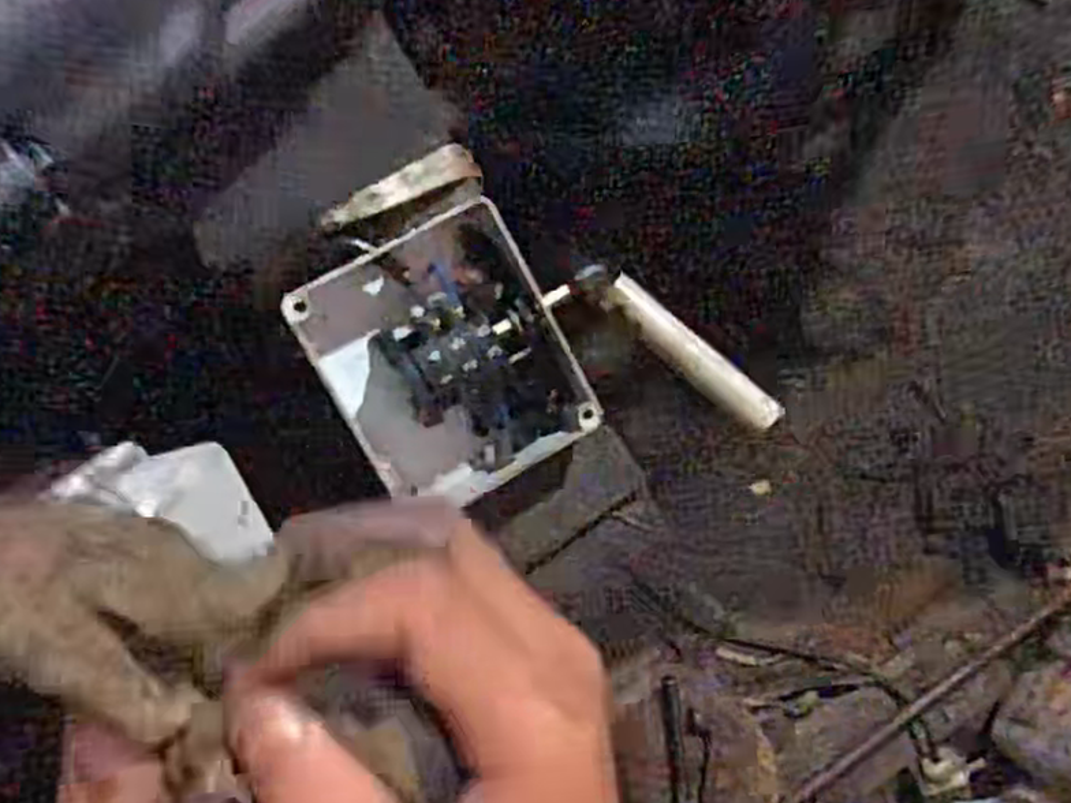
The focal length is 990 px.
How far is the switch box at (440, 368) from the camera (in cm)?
49.2
